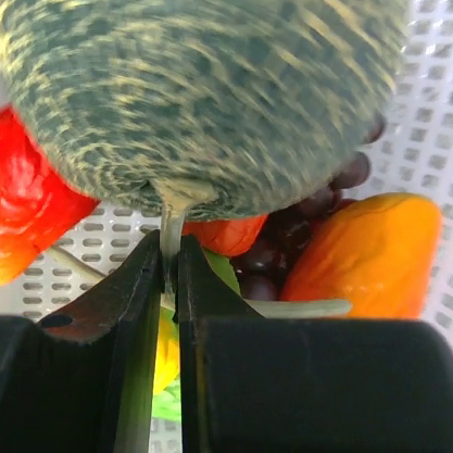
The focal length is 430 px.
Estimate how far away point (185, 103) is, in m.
0.098
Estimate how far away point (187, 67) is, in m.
0.093
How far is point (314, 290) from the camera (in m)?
0.185
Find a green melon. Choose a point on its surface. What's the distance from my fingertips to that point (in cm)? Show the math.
Where the fingertips would meet: at (170, 243), depth ≈ 14.9 cm
Green melon: at (226, 61), depth ≈ 9.2 cm
Ahead = object depth - fingertip depth = 9.2 - 14.9 = -5.7 cm
Right of the fingertips ≈ 1.4 cm
Down from the fingertips ≈ -4.6 cm
Total distance = √(ahead² + right² + down²) = √((-5.7)² + 1.4² + (-4.6)²) = 7.5 cm
